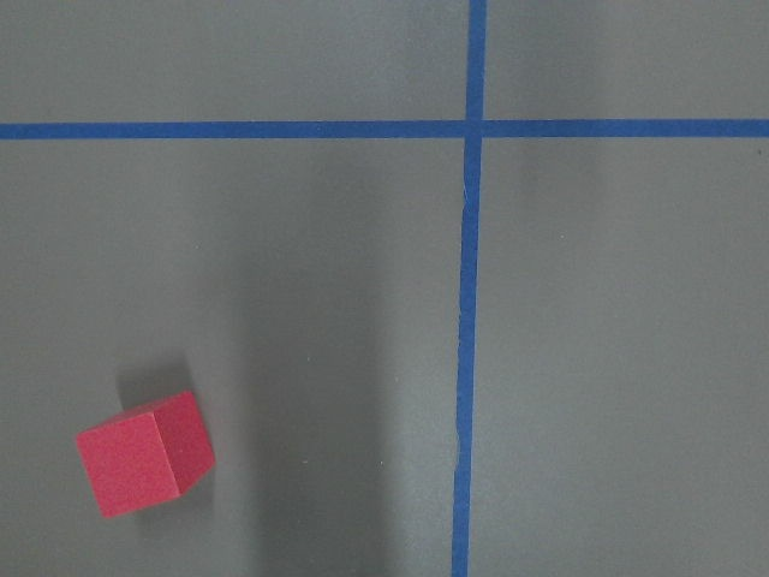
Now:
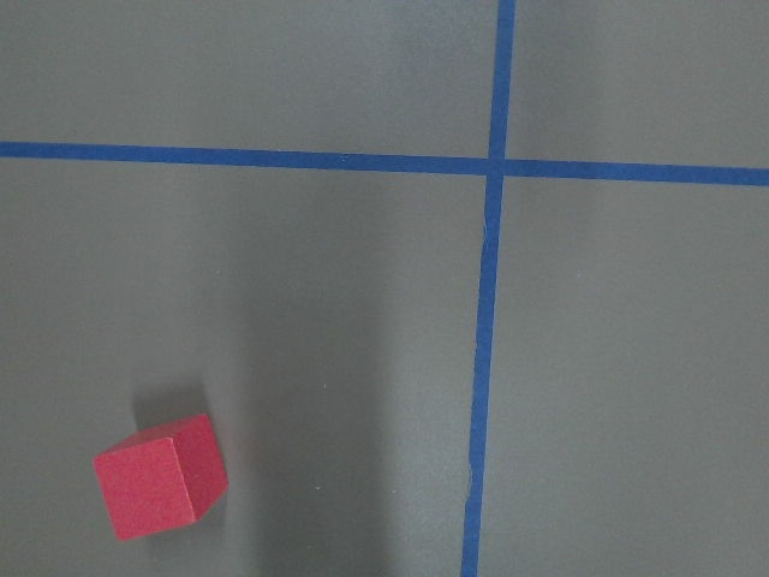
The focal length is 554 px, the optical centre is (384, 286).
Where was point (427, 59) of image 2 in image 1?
[399, 21]
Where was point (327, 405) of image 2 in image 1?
[312, 378]
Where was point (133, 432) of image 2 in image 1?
[119, 411]
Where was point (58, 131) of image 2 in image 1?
[32, 111]
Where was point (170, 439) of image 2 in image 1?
[151, 414]
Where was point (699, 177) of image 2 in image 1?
[683, 130]
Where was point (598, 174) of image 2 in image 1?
[579, 132]
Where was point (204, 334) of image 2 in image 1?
[186, 311]
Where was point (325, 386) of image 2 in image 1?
[308, 359]
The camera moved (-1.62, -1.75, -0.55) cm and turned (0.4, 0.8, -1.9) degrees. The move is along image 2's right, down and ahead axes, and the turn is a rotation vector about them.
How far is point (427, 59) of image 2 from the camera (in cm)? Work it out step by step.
In image 1: (399, 21)
Lens distortion: small
Corrected for the turn = (399, 21) rotated by (-0.4, -0.8, 1.9) degrees = (400, 26)
Parallax in y = 26 - 59 = -33 px
Pixels from centre = 26 - 286 = -260 px
Depth = (focal length × move down - pixels from centre × move ahead) / parallax = (554 × (-1.75) - (-260) × (-0.55)) / (-33) = (-969.5 - 143) / (-33) = -1112.5 / (-33) = 33.7 cm
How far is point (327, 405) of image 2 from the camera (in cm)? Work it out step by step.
In image 1: (312, 378)
Lens distortion: small
Corrected for the turn = (312, 378) rotated by (-0.4, -0.8, 1.9) degrees = (301, 380)
Parallax in x = 301 - 327 = -26 px
Pixels from centre = 301 - 384 = -83 px
Depth = (focal length × move right - pixels from centre × move ahead) / parallax = (554 × (-1.62) - (-83) × (-0.55)) / (-26) = (-897.48 - 45.65) / (-26) = -943.13 / (-26) = 36.3 cm
